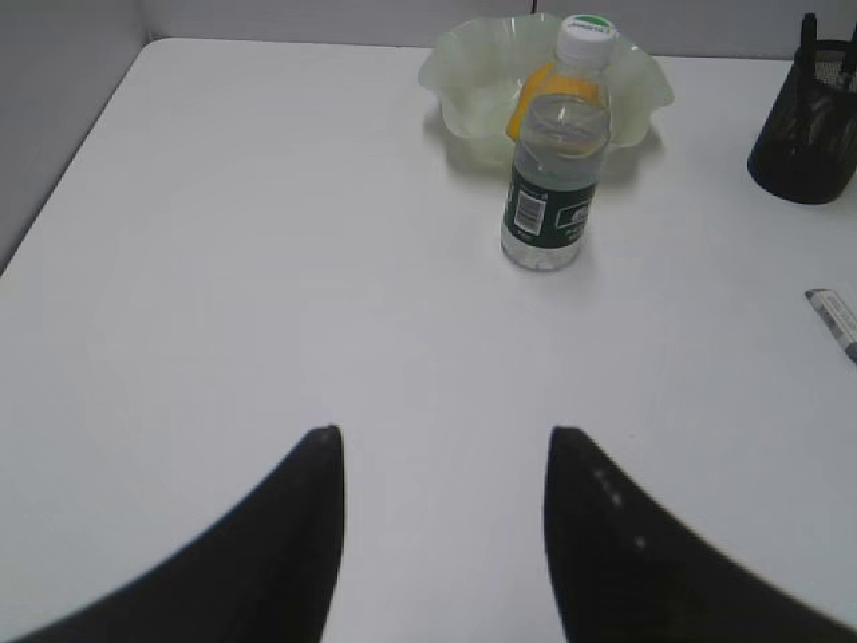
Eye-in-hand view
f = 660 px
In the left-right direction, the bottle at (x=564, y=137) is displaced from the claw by 8 cm right.
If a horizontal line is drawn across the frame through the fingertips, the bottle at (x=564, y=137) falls above it.
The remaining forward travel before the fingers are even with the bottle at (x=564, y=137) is 31 cm.
